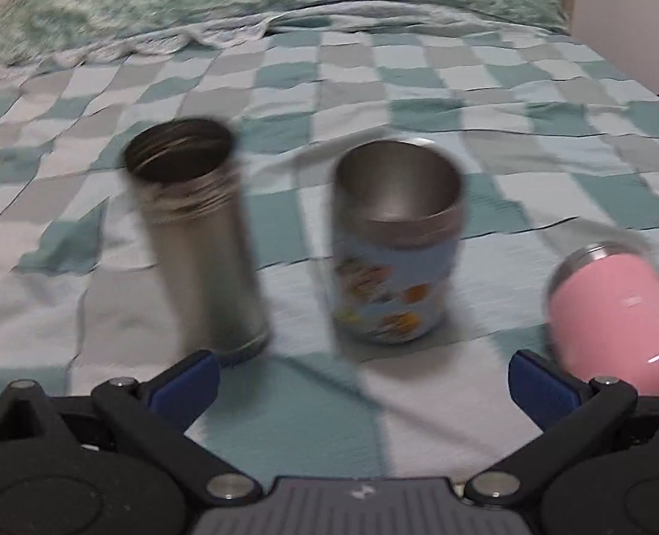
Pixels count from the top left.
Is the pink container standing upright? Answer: No, the pink container is tipped over on its side.
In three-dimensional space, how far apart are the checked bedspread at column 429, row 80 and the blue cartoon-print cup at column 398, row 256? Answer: 54.5 centimetres
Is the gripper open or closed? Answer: The gripper is open.
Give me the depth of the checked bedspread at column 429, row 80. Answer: 67.6 centimetres
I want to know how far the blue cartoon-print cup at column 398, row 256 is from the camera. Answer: 23.4 centimetres
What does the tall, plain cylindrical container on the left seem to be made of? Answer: Metal, likely stainless steel
